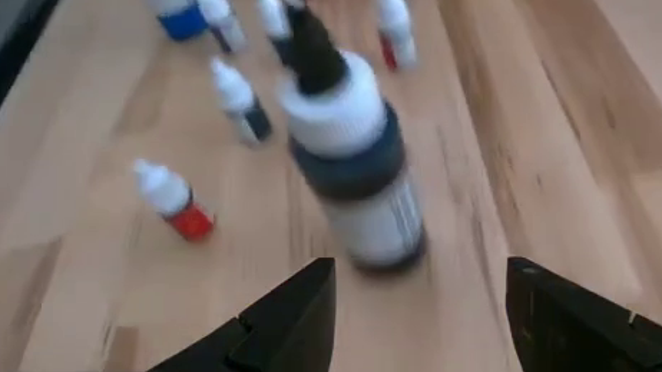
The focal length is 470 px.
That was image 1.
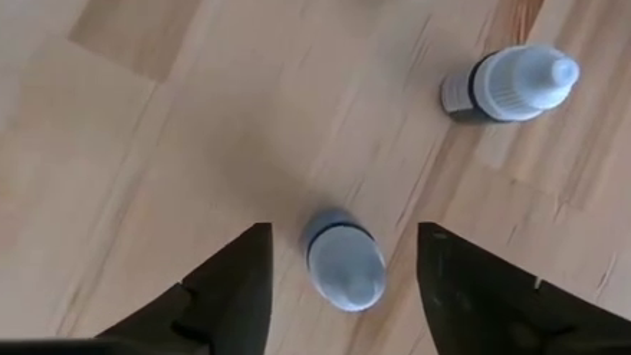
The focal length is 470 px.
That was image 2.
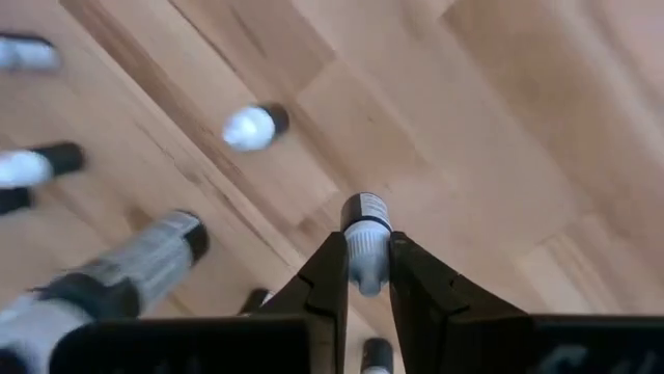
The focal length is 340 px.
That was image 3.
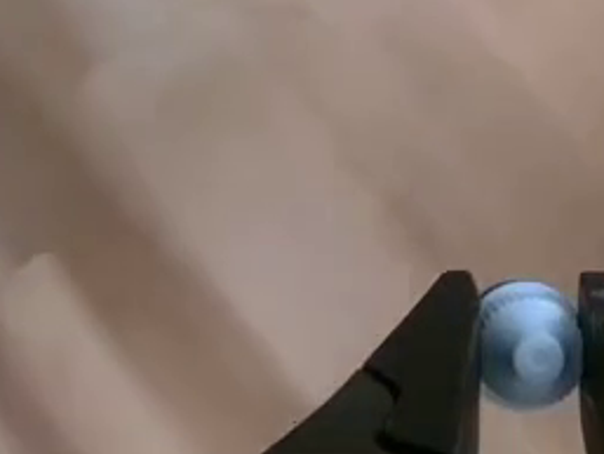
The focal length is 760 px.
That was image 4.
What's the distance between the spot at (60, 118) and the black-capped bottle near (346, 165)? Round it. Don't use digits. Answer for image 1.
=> twenty-seven centimetres
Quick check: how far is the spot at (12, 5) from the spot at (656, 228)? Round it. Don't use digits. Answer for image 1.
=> fifty-five centimetres
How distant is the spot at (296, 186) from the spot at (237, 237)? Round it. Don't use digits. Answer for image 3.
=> five centimetres
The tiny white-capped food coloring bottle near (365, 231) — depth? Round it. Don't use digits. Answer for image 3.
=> ten centimetres
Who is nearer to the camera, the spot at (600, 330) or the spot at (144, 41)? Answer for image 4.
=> the spot at (600, 330)
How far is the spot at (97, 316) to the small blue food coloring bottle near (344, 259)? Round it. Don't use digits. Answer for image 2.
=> eight centimetres
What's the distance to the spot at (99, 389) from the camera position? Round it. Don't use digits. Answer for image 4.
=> twenty-nine centimetres
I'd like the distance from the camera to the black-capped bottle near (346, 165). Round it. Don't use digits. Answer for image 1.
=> thirteen centimetres
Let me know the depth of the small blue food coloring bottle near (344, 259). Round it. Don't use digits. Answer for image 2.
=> ten centimetres
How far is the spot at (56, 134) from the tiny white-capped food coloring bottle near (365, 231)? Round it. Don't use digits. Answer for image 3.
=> twenty centimetres
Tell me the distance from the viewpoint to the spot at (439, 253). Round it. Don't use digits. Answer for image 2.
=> nine centimetres
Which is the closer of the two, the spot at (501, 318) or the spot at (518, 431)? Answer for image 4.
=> the spot at (501, 318)
